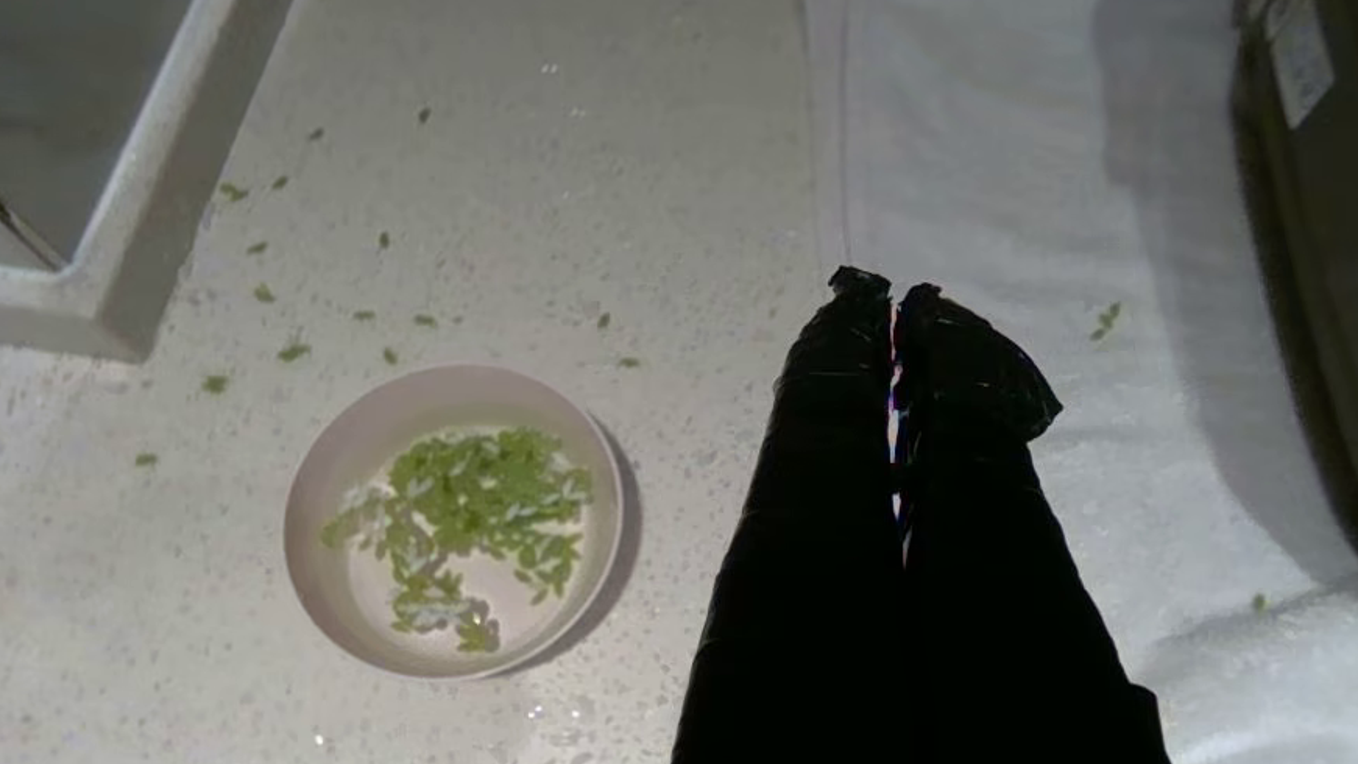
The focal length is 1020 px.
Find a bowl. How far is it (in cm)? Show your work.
Pixel: (442, 398)
Opposite edges: (356, 656), (550, 388)
Apparent span = √((550 - 356)² + (656 - 388)²) = 331 px
True span ≈ 11.9 cm
Distance = focal length × true span / apparent span = 1020 × 11.9 / 331 = 36.7 cm
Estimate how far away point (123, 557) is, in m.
0.395
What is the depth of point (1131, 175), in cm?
51.2
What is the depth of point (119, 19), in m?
0.403
